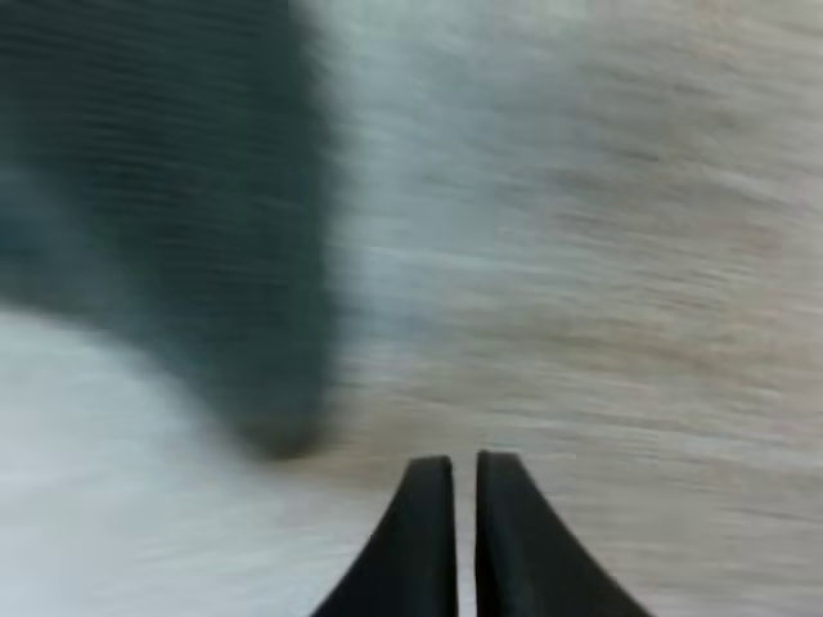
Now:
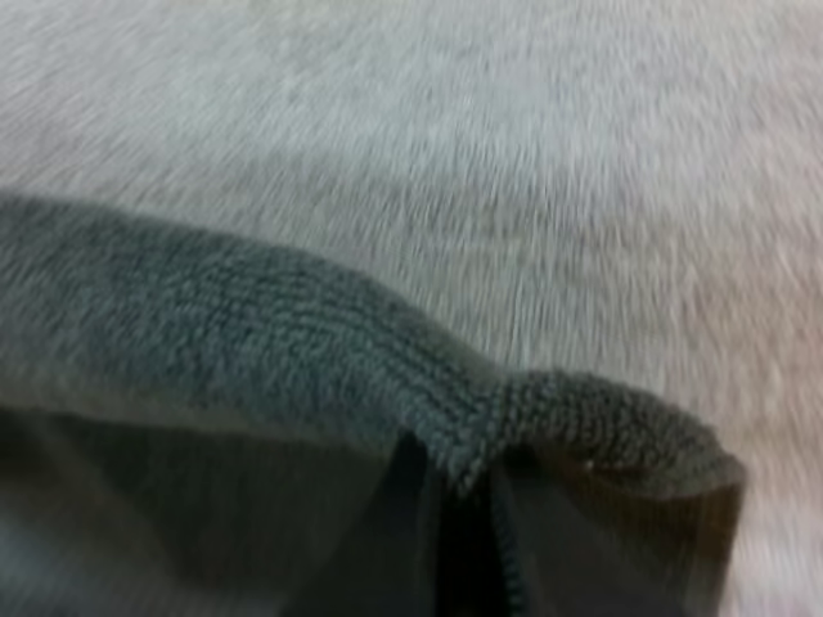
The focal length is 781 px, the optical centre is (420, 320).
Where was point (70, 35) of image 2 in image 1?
out of view
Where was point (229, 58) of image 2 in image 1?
out of view
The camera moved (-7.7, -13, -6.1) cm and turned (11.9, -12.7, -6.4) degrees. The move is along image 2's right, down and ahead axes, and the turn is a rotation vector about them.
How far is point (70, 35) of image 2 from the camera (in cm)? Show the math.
Same point in image 1: out of view, so can't triangulate
Depth by eye ≈ 32.0 cm
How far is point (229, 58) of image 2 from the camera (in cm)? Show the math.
Same point in image 1: out of view, so can't triangulate
Depth by eye ≈ 29.5 cm
